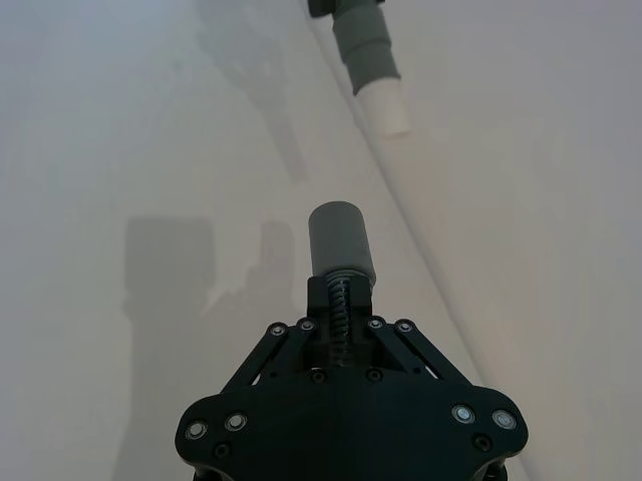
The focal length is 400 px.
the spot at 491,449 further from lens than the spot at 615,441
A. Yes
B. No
B.
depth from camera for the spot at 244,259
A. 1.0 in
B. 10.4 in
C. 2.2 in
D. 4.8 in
B.
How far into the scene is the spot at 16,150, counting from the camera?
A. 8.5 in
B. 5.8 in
A.
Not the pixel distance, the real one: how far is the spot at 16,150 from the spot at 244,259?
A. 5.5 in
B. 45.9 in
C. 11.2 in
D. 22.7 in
A.
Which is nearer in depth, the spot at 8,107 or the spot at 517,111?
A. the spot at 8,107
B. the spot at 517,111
A.
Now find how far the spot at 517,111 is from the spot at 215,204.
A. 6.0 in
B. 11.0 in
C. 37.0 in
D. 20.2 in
B.
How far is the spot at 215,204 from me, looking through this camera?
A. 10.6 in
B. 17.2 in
A.
